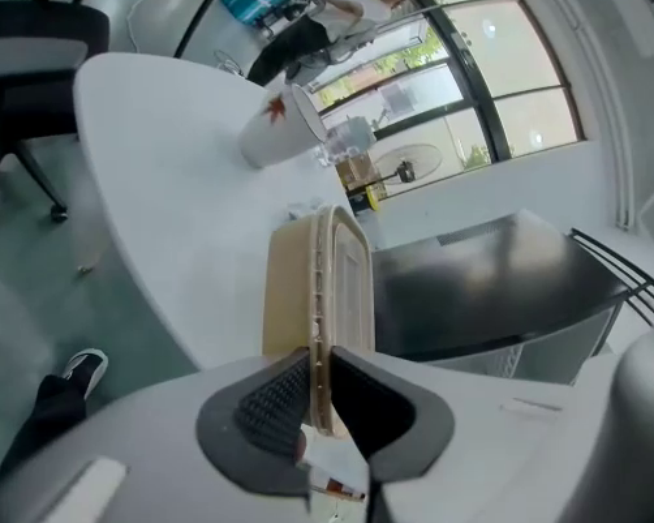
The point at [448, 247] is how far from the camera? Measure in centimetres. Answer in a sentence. The z-distance from the camera to the point at [448, 247] is 44.0 cm.
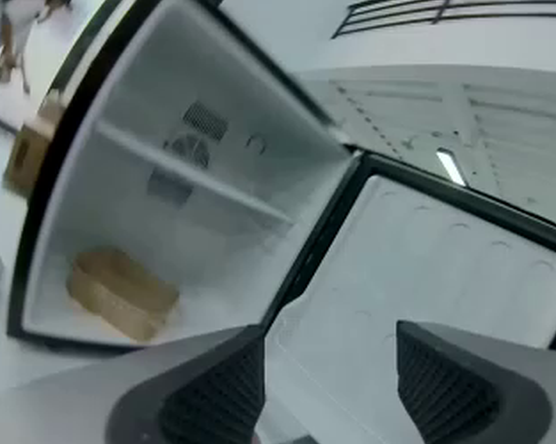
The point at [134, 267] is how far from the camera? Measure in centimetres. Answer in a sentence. The z-distance from the camera to the point at [134, 267] is 53.4 cm.
